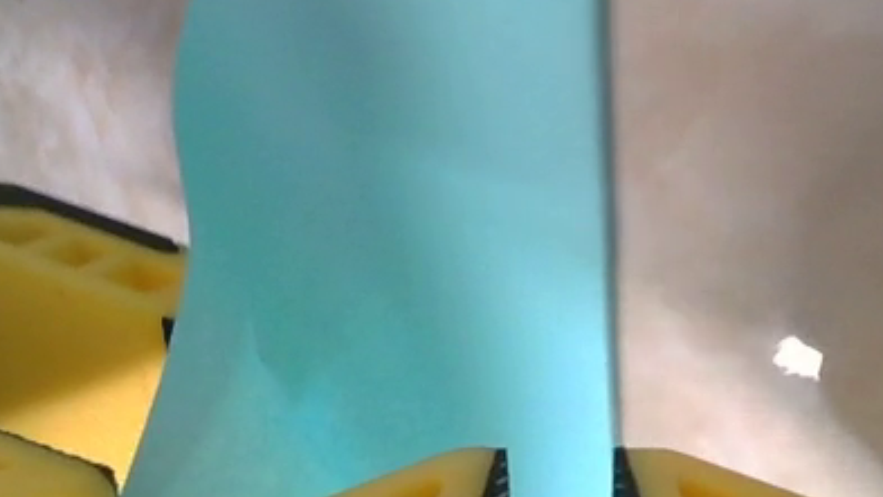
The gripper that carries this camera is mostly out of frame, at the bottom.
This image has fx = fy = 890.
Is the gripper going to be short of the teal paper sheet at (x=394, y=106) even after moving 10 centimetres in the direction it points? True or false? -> false
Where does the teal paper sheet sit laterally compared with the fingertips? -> left: 2.7 centimetres
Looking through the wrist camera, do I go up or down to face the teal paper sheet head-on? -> up
